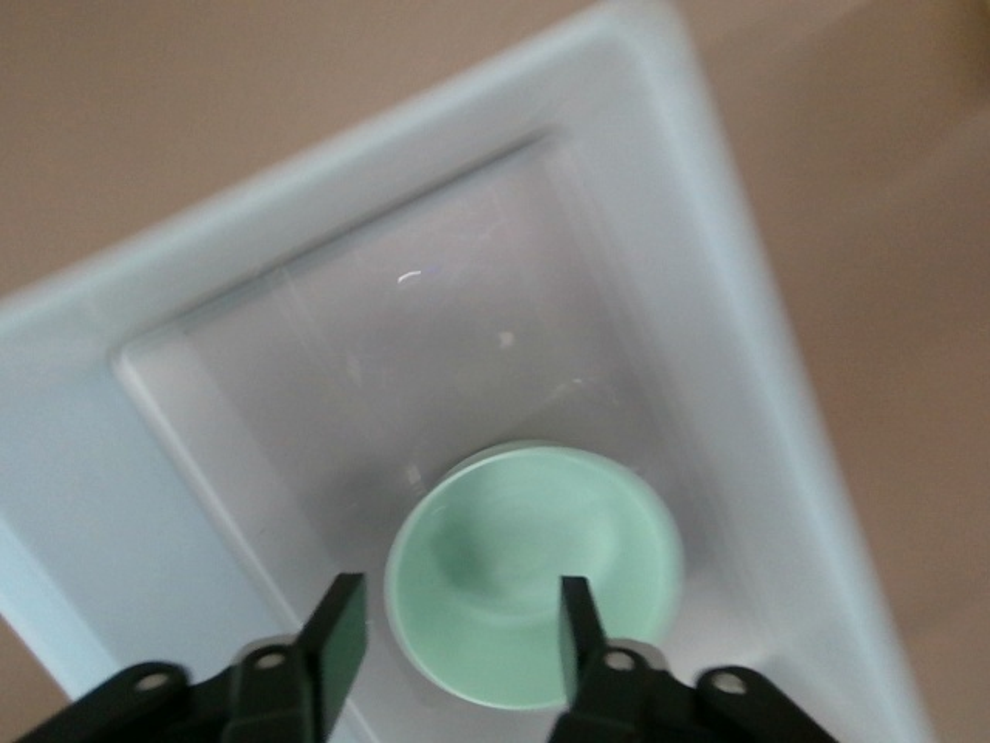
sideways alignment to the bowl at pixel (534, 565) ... Right: 27 millimeters.
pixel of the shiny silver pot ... Not found.
